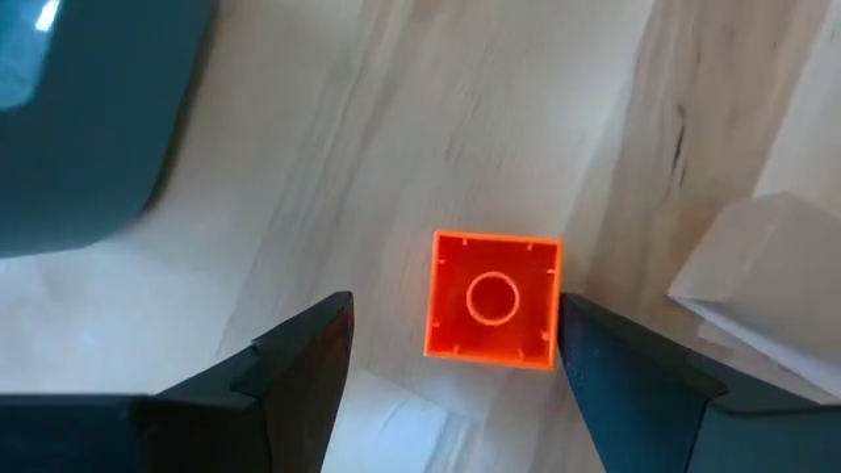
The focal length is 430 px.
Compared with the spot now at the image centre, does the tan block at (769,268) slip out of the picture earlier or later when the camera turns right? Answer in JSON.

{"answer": "later"}

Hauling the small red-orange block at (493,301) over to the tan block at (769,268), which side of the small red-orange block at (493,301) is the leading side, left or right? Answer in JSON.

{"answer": "right"}

